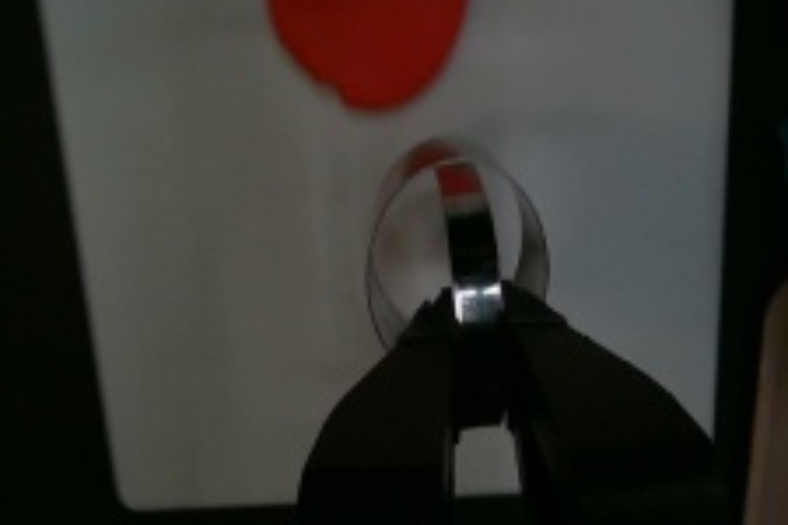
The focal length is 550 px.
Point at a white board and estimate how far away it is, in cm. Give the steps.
Position in the image: (145, 222)
Endpoints: (64, 154), (726, 154)
Size in the image = 726 − 64 = 662 px
True size ≈ 26.0 cm
Distance from the camera = focal length × true size / size in the image = 550 × 26.0 / 662 = 21.6 cm
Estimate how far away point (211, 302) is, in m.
0.225
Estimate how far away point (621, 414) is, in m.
0.082
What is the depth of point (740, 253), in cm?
22.0
